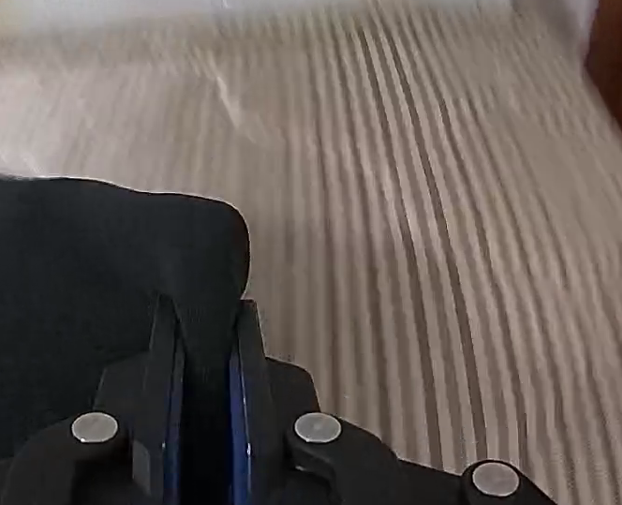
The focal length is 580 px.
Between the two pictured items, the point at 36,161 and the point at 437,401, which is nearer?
the point at 437,401

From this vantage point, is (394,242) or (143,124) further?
(143,124)

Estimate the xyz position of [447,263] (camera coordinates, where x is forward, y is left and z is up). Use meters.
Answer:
(0.236, -0.057, -0.006)

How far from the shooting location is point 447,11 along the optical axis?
0.346 m

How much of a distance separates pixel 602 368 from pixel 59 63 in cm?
33.5

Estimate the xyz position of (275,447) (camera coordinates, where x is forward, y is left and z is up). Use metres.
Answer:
(0.082, 0.004, -0.029)

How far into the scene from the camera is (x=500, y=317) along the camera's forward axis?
22.0cm

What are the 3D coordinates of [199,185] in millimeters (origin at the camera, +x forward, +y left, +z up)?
(262, 51, 31)

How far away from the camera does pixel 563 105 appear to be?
29.6 cm

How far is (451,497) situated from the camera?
0.076 metres

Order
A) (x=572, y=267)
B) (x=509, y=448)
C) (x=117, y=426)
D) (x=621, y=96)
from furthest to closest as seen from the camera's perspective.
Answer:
1. (x=621, y=96)
2. (x=572, y=267)
3. (x=509, y=448)
4. (x=117, y=426)

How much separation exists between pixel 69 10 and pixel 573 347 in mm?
371

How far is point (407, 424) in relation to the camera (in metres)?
0.196

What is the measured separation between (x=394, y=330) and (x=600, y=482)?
0.331 feet

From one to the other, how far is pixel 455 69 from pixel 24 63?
0.873 feet

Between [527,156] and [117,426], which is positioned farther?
[527,156]

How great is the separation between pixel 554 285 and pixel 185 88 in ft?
0.703

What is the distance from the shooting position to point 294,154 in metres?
0.274

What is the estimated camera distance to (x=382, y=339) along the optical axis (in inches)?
8.57

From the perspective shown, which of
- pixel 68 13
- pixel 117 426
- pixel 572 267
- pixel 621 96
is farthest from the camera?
pixel 621 96

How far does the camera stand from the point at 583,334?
8.41 inches

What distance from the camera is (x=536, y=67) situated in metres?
0.317

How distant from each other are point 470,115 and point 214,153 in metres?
0.134
